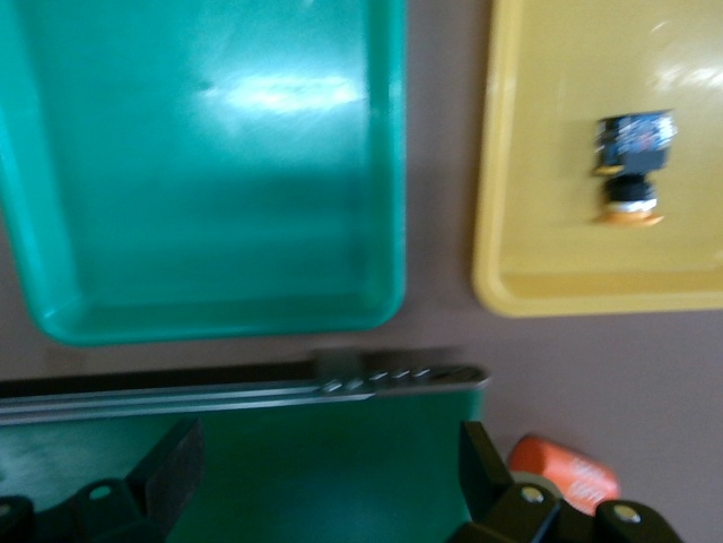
excess range of pixel (351, 282) relative to pixel (316, 24) (cm): 5
3D distance between pixel (233, 322) and pixel (238, 311) (cm): 1
depth reading for pixel (555, 309) (cm): 33
pixel (330, 224) range from camera (cm): 32
estimated depth of pixel (238, 311) (cm): 32
